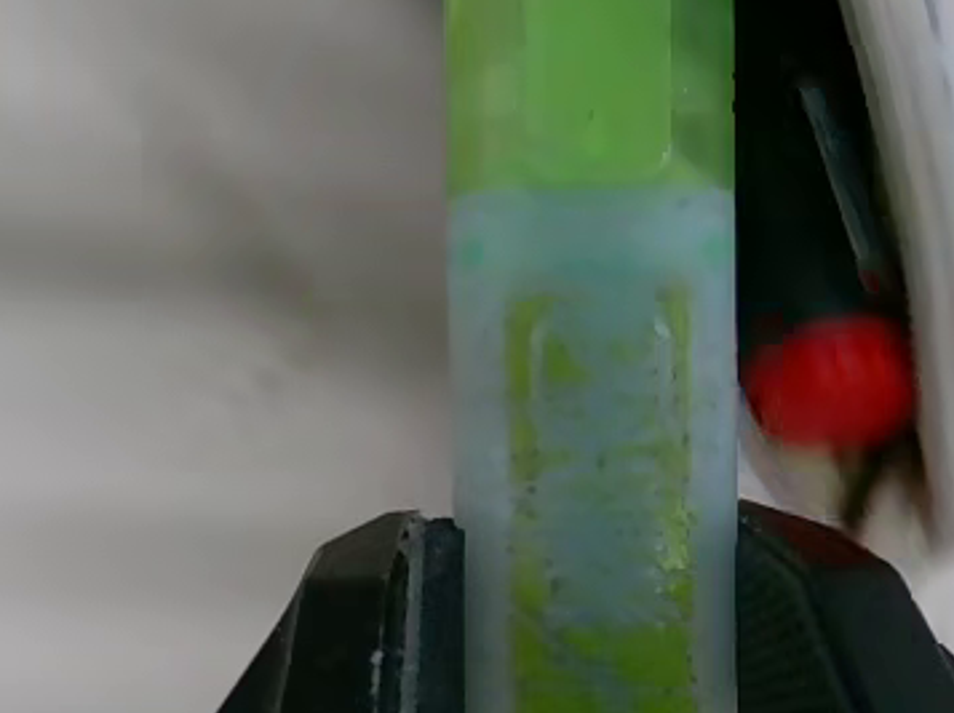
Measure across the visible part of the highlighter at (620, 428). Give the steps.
Physical span ~ 2.4 cm
Edges: (454, 433), (735, 425)
Span in pixels = sqrt((735 - 454)**2 + (433 - 425)**2) = 281 px
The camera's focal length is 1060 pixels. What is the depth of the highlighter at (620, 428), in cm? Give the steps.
Depth = focal length * physical span / span in pixels = 1060 * 2.4 / 281 = 9.1 cm
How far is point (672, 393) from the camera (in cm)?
8.8
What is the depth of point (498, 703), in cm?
8.8
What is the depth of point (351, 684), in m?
0.066
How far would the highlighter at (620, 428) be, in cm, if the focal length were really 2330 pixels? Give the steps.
Depth = focal length * physical span / span in pixels = 2330 * 2.4 / 281 = 19.9 cm
